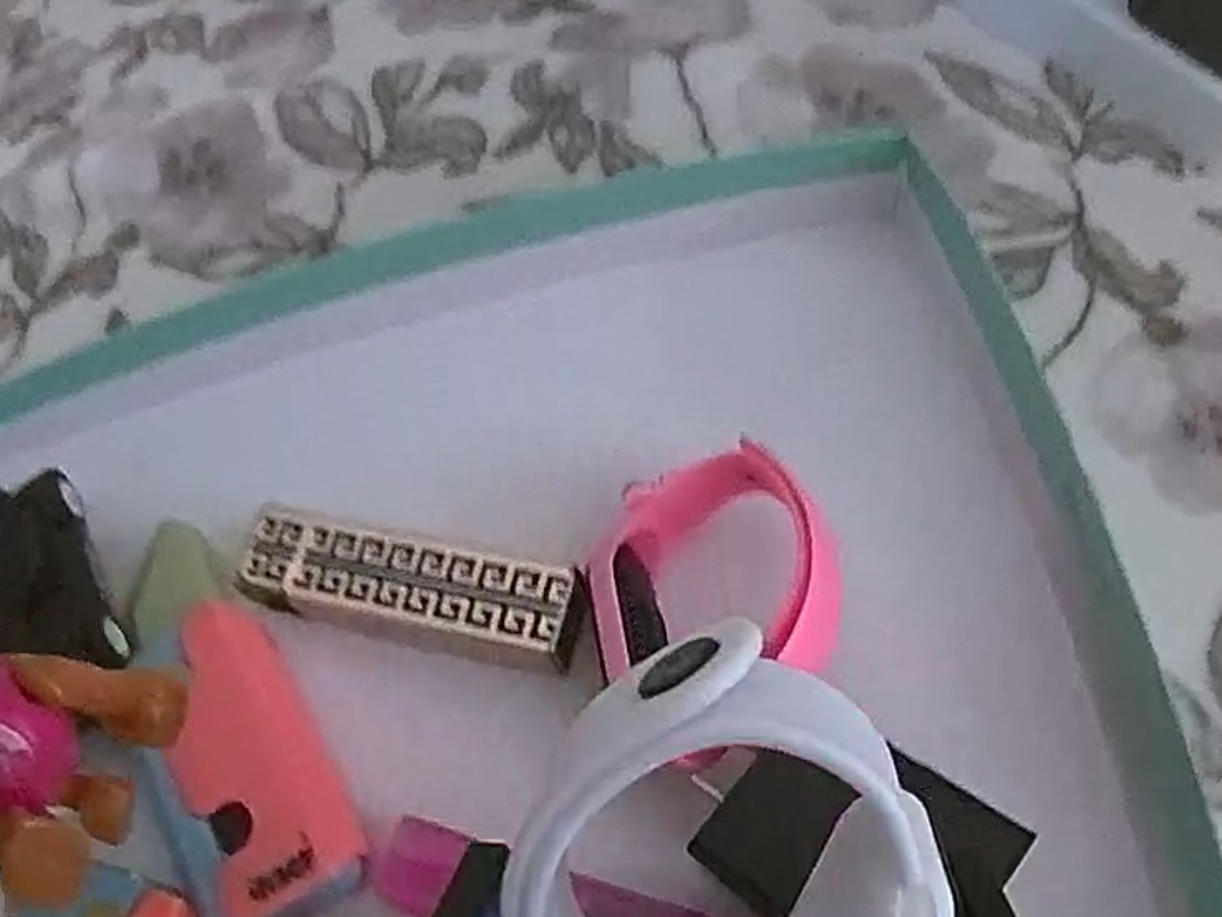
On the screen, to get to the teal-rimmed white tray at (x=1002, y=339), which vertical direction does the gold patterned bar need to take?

up

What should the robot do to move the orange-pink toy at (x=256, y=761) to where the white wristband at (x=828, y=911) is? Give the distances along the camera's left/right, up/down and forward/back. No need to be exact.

107mm to the right, 1mm down, 85mm back

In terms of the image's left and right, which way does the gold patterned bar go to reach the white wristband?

right

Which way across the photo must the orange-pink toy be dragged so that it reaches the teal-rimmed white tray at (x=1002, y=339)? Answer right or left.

right

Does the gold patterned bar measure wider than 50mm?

no

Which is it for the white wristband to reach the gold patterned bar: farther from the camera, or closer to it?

farther

